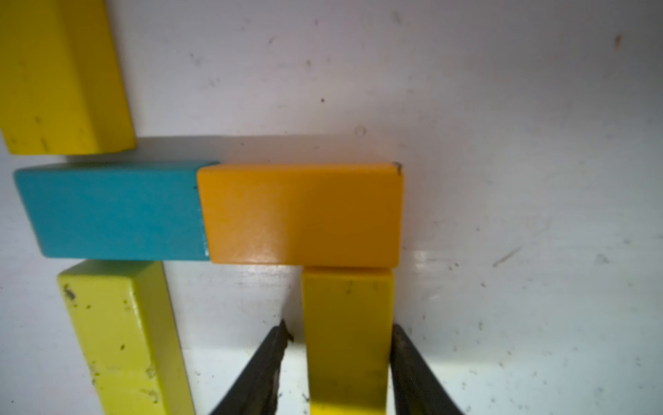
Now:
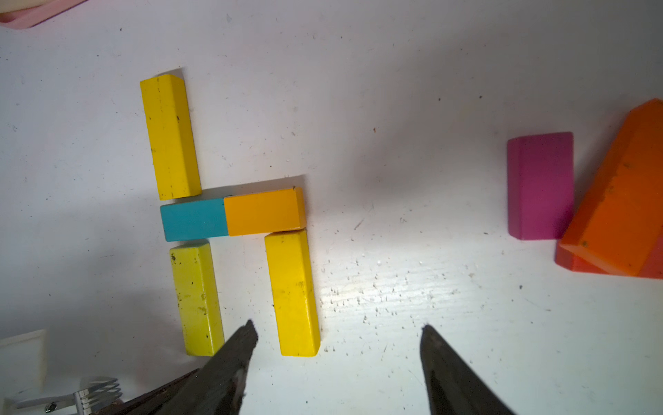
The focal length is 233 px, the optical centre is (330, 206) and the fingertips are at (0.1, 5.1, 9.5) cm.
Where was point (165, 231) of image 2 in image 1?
[39, 233]
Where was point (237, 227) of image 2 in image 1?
[233, 246]
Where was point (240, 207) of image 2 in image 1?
[241, 197]
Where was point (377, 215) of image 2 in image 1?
[552, 246]
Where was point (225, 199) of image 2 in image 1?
[202, 172]
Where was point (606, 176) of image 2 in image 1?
out of view
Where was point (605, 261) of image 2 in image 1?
out of view
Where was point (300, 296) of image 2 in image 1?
[372, 395]
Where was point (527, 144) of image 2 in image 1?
out of view
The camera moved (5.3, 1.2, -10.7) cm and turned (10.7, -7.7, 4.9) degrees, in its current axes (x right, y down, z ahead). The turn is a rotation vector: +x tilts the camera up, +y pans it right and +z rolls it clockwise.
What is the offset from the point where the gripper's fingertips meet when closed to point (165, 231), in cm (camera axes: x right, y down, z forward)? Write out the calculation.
Same point in image 1: (39, 233)
Lens distortion: small
Without the rotation = (39, 233) rotated by (-10.7, 7.7, -4.9) degrees = (102, 293)
Parallax in x = 102 − 165 = -63 px
Pixels from centre = 102 − 330 = -228 px
Depth = (focal length × move right − pixels from centre × move ahead) / parallax = (233 × 5.3 − (-228) × (-10.7)) / (-63) = (1234.9 − 2439.6) / (-63) = -1204.7 / (-63) = 19.1 cm
Right of the camera ≈ -13.5 cm
Down from the camera ≈ 1.9 cm
From the fingertips = (right, down, depth) − fingertips = (-13.5, 1.9, 19.1) − (0.1, 5.1, 9.5) = (-13.6, -3.2, 9.6) cm
Between the fingers? no
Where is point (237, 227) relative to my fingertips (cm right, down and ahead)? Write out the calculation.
Same point in image 1: (233, 246)
Lens distortion: small
Without the rotation = (233, 246) rotated by (-10.7, 7.7, -4.9) degrees = (270, 297)
Parallax in y = 297 − 227 = 70 px
Pixels from centre = 297 − 206 = 91 px
Depth = (focal length × move down − pixels from centre × move ahead) / parallax = (233 × 1.2 − 91 × (-10.7)) / 70 = (279.6 − (-973.7)) / 70 = 1253.3 / 70 = 17.9 cm
Right of the camera = (x − centre x) × depth / focal length = (237 − 330) × 17.9 / 233 = -7.1 cm
Down from the camera = (y − centre y) × depth / focal length = (227 − 206) × 17.9 / 233 = 1.6 cm
From the fingertips = (right, down, depth) − fingertips = (-7.1, 1.6, 17.9) − (0.1, 5.1, 9.5) = (-7.2, -3.5, 8.4) cm
Between the fingers? no
